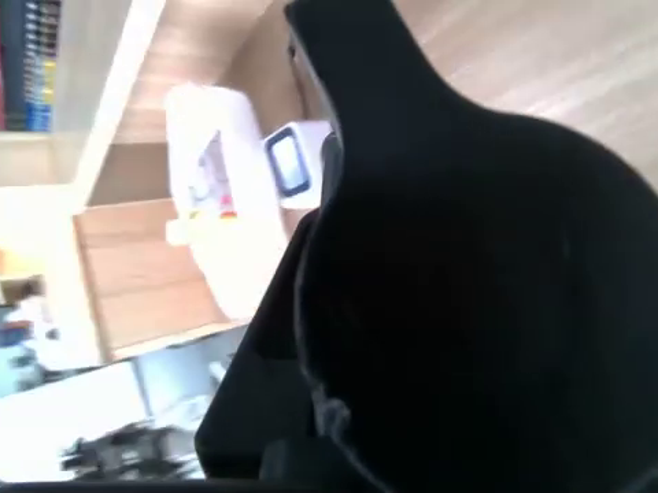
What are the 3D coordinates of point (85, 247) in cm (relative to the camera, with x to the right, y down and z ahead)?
(-52.6, 0.1, 100.9)

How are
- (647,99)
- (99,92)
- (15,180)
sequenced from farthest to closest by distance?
(15,180) > (99,92) > (647,99)

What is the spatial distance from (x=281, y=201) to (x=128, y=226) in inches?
20.55

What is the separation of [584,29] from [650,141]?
10.7 cm

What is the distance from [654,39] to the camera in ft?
1.010

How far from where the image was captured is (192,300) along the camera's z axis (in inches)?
43.37

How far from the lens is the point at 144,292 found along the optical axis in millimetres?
1051

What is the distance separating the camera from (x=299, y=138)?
60.1 centimetres

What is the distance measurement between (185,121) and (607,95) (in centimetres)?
59.5

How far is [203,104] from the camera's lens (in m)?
0.684

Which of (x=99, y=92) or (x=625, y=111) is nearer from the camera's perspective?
(x=625, y=111)

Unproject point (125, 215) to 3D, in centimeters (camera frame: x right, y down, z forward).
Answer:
(-46.3, -7.1, 105.8)

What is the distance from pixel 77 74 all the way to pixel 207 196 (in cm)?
25.8

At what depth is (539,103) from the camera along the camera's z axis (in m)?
0.388

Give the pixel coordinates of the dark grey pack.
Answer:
(474,274)

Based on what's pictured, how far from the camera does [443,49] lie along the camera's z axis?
46.4cm

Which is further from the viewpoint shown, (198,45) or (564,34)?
(198,45)

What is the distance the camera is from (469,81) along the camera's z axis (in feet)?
1.455
